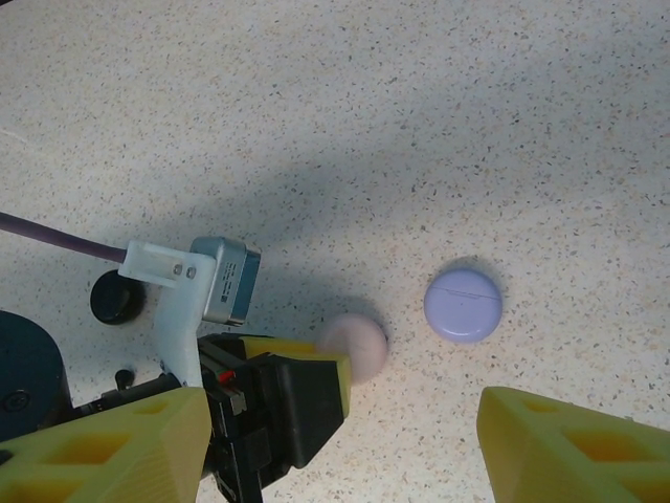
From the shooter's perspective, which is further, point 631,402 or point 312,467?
point 312,467

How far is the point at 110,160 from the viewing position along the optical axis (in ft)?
1.361

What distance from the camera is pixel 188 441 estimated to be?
0.084 m

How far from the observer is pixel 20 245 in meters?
0.431

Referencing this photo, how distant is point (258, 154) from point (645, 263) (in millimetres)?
297

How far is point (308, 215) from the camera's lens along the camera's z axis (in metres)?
0.331

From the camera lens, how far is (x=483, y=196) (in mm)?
290

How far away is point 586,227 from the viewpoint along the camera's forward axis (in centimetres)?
26.5

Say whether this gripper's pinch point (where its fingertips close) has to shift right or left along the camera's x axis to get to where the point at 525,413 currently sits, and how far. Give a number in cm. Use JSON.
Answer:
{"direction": "right", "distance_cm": 3.4}

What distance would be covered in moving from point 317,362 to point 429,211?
0.142 meters

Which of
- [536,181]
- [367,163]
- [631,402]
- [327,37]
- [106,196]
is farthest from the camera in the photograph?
[106,196]

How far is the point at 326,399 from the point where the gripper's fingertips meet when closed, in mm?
140

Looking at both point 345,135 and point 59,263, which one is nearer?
point 345,135

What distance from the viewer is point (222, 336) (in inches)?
10.20

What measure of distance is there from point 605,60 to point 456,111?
10.4 centimetres

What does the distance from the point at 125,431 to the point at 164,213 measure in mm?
337

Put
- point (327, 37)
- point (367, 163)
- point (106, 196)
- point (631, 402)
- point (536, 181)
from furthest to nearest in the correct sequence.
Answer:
1. point (106, 196)
2. point (327, 37)
3. point (367, 163)
4. point (536, 181)
5. point (631, 402)

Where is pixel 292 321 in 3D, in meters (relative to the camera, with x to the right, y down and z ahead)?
(-0.034, 0.050, 0.316)

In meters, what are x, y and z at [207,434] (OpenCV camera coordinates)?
(-0.030, 0.042, 0.095)

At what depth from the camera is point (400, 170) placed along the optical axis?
0.315m

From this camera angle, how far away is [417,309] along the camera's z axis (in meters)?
0.288

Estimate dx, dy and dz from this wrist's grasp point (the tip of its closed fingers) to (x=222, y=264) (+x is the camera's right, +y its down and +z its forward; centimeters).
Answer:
(-5.6, -3.0, 10.3)

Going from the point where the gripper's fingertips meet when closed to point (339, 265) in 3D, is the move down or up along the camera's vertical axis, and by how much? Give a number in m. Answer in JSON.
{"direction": "up", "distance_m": 0.027}

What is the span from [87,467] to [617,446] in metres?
0.086

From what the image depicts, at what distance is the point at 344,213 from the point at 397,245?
0.050 m

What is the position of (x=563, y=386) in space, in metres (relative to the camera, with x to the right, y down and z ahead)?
(0.140, 0.080, 0.250)
